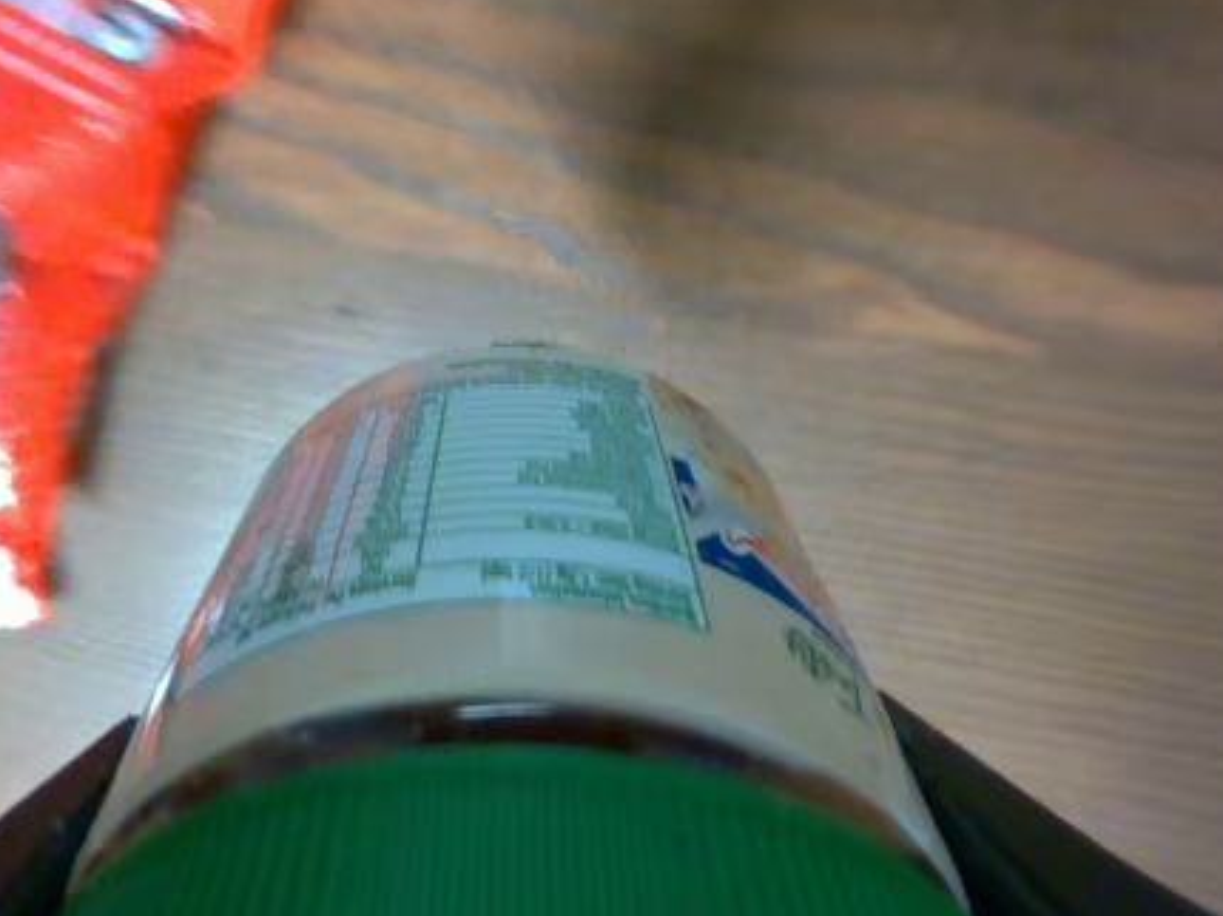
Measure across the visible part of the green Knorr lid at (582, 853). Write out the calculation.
Actual size ≈ 5.0 cm
Edges: (126, 853), (897, 853)
Size in pixels = 897 - 126 = 771 px
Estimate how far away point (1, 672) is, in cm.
26.9
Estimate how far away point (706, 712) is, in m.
0.060
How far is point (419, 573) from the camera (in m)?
0.068
